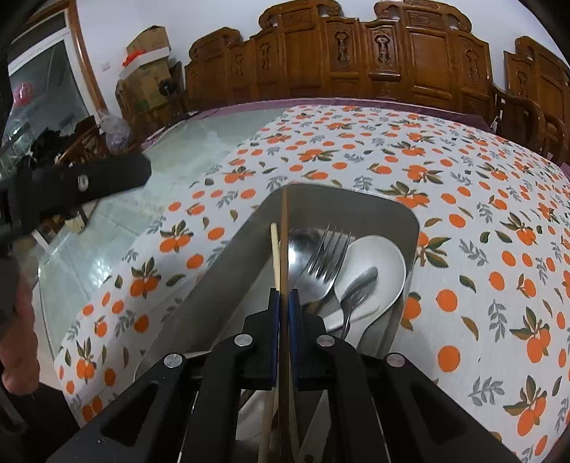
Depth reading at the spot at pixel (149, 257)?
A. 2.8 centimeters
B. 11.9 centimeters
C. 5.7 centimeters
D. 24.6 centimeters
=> D. 24.6 centimeters
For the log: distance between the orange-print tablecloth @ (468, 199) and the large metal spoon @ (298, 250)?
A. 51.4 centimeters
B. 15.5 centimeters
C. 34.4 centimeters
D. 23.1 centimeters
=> D. 23.1 centimeters
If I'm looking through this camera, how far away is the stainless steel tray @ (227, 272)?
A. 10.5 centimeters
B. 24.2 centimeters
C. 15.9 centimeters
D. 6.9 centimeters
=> C. 15.9 centimeters
